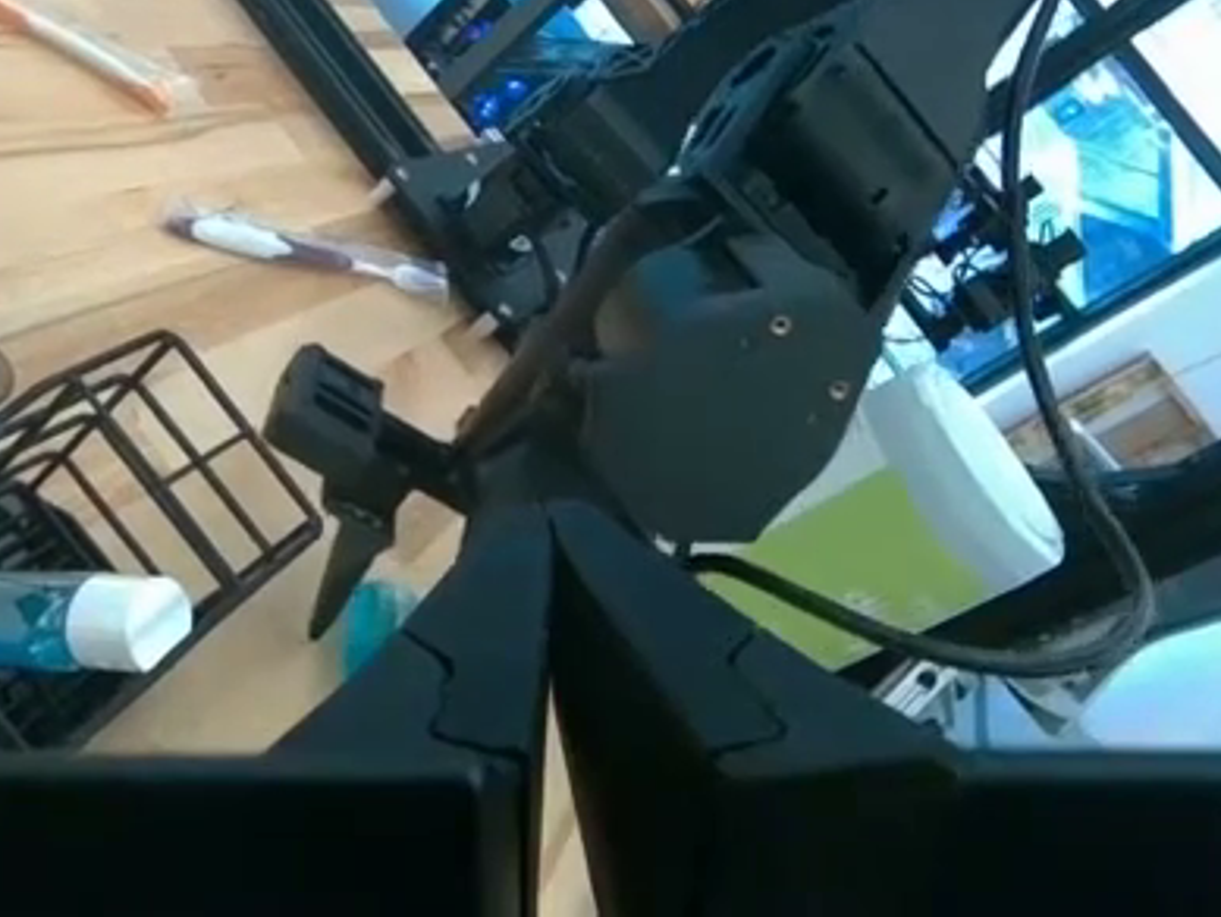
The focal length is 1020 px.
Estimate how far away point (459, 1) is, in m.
2.58
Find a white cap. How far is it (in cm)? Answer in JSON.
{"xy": [130, 607], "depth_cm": 24.0}
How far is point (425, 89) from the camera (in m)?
0.81
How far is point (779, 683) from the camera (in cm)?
6.6
